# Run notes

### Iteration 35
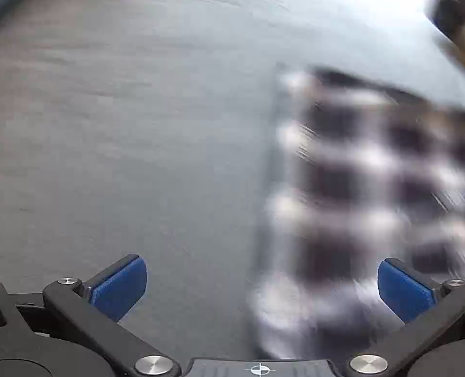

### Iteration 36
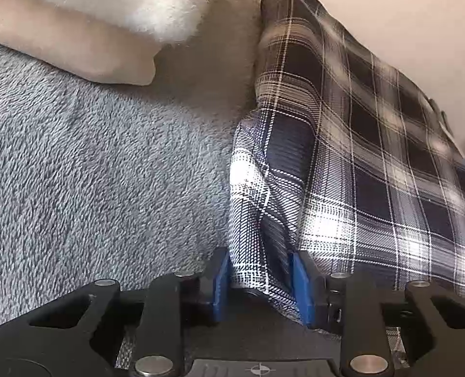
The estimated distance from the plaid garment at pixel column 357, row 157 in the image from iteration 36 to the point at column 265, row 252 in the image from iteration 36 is 9.4 cm.
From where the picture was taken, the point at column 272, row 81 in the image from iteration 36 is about 18.9 cm away.
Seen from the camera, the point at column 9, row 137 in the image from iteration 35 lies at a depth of 21.4 cm.
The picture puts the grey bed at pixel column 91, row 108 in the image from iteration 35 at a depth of 23.7 cm.
